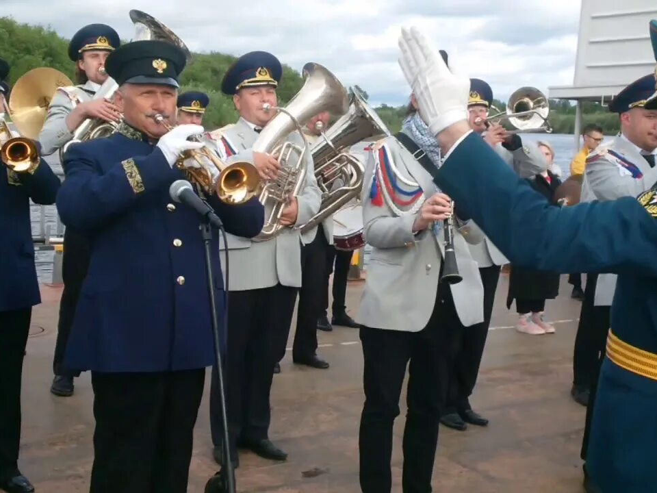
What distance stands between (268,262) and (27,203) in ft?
4.39

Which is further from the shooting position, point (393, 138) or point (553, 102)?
point (553, 102)

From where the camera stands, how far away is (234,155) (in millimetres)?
4539

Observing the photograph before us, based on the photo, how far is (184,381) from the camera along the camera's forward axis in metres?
3.28

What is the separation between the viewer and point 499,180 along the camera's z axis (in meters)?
1.93

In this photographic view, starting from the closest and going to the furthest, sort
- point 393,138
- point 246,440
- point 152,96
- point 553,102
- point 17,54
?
1. point 152,96
2. point 393,138
3. point 246,440
4. point 553,102
5. point 17,54

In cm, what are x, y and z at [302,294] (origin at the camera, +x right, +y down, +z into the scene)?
(-21, 40, 680)

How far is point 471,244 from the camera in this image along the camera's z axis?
4.22m

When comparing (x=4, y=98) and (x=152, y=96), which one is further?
(x=4, y=98)

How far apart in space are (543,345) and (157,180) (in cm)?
579

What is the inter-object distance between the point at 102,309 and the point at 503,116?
8.64 feet

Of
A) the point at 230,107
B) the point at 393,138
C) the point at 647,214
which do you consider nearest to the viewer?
the point at 647,214

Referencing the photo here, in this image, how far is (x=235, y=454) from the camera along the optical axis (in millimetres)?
4543

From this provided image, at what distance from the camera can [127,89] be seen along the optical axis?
321cm

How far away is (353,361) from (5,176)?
3658mm

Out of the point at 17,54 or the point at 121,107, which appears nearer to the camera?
the point at 121,107

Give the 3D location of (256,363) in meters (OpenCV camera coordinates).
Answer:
(-0.43, 0.70, 4.91)

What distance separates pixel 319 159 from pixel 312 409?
68.3 inches

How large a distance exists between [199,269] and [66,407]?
2809 millimetres

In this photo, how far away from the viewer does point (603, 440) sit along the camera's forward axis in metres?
2.34

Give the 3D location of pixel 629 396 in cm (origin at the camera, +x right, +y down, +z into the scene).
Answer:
(83, 42, 224)

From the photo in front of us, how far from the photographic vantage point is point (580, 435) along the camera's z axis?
543 cm

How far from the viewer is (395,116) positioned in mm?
4645
